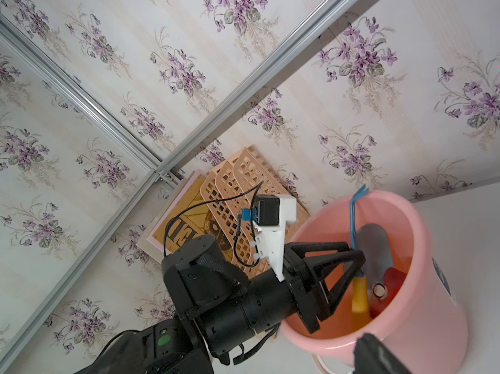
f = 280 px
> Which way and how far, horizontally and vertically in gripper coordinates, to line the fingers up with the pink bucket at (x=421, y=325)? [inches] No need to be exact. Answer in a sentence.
It's 7 inches to the right and 6 inches down in the gripper's frame.
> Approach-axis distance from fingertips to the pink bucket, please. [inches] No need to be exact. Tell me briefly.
About 5 inches along the axis.
